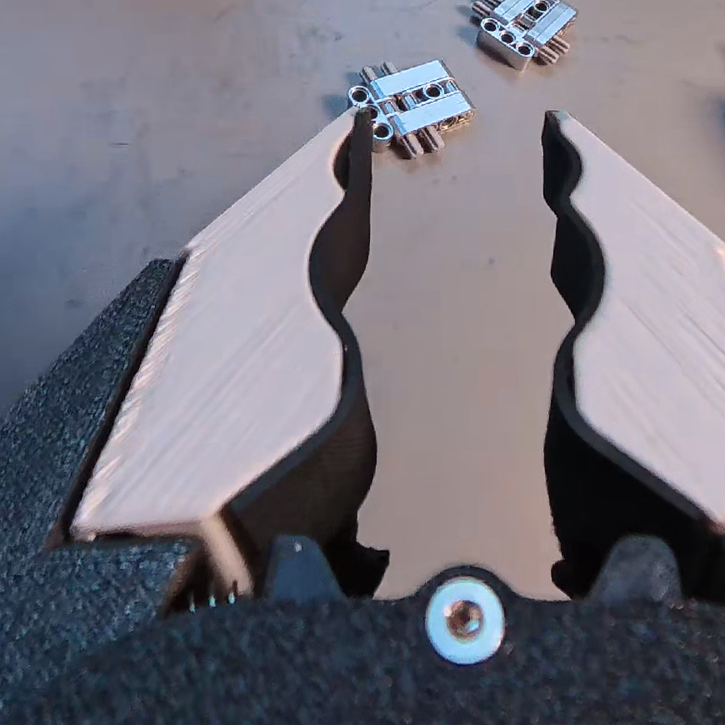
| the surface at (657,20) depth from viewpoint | 240mm |
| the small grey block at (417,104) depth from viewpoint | 212mm |
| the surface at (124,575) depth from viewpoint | 69mm |
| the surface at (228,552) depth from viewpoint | 73mm |
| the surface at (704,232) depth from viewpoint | 92mm |
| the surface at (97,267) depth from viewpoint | 199mm |
